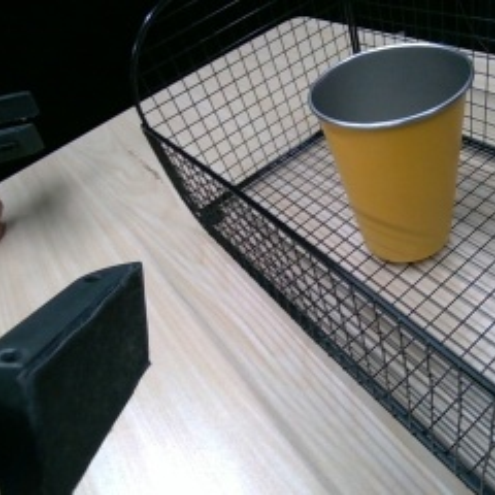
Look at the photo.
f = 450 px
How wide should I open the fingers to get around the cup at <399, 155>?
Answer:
About 7.3 cm.
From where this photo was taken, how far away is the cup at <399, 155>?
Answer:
Roughly 22.2 cm from the viewpoint.
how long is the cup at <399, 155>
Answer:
12.5 cm or so.
